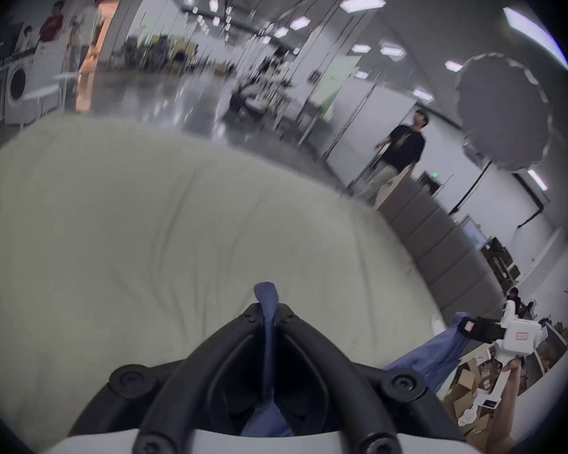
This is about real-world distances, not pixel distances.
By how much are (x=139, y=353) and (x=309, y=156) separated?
3589mm

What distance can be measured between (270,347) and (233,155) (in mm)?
733

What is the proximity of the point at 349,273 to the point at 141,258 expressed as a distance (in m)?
0.526

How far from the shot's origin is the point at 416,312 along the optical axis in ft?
1.952

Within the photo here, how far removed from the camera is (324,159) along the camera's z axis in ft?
11.529

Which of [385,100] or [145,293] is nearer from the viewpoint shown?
[145,293]

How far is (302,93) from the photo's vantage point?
460.6 cm

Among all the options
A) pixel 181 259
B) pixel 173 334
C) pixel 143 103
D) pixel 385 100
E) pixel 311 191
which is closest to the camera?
pixel 173 334

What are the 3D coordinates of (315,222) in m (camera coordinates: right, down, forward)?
(0.108, -0.014, 0.646)

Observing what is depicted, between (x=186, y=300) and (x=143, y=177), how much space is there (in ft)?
1.069

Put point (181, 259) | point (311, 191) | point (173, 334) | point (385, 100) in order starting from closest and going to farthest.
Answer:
point (173, 334), point (181, 259), point (311, 191), point (385, 100)

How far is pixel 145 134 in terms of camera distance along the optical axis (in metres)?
0.494

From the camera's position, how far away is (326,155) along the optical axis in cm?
346.9

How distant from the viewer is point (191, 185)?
1.468 ft

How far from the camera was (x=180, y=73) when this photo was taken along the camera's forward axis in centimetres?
408.9

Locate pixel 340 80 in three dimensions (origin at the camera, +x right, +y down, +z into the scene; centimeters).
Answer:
(114.0, -279.0, 284.6)

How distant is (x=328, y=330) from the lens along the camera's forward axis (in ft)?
1.173

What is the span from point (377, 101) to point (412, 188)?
2.414m

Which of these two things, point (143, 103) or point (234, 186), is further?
point (143, 103)

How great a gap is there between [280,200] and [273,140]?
8.932ft

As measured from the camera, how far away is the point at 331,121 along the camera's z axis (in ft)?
11.298

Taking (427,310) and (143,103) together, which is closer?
(427,310)

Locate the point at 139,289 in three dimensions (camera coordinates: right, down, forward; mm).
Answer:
(-217, 97, 222)
